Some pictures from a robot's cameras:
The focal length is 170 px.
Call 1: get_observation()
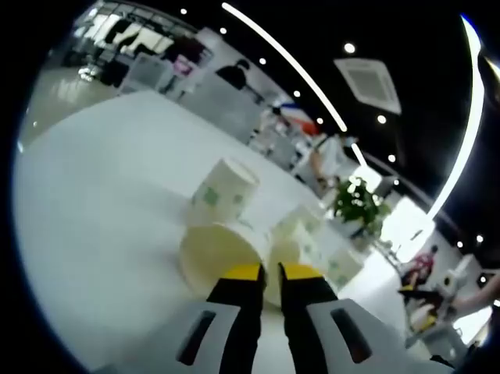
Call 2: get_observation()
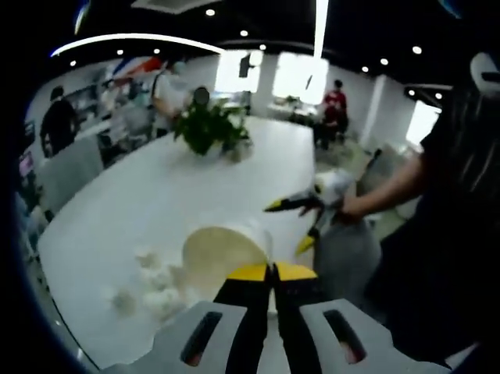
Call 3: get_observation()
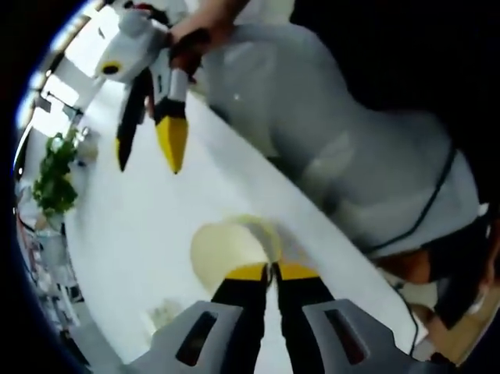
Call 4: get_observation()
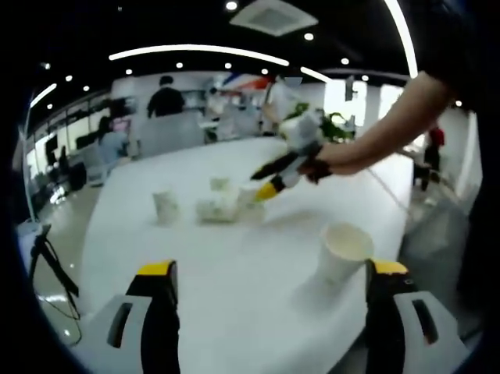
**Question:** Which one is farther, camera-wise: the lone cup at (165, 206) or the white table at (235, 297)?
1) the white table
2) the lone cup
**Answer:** 2

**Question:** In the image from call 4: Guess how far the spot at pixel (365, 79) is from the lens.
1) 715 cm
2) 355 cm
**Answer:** 2

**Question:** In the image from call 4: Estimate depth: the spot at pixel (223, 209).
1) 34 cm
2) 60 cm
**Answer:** 1

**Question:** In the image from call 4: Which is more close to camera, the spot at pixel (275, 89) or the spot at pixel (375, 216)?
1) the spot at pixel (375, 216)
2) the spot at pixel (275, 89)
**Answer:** 1

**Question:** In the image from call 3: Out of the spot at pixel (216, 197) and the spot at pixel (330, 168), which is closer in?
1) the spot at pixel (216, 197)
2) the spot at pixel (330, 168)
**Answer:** 2

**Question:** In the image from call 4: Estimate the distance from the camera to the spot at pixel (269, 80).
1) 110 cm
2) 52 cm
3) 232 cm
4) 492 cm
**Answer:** 4

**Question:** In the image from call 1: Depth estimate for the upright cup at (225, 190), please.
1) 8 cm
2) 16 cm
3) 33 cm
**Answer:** 2

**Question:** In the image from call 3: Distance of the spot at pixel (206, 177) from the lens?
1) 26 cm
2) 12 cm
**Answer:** 1

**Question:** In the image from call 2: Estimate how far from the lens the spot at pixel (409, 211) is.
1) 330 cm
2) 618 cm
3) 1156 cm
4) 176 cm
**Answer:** 4

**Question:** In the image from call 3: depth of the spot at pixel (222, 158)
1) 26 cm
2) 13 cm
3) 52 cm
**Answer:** 1

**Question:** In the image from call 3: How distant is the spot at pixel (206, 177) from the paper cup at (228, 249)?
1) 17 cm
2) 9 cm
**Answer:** 1

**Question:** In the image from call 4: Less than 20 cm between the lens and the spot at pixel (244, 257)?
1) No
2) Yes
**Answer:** 1

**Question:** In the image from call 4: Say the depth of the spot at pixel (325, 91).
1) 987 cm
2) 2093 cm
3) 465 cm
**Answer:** 3

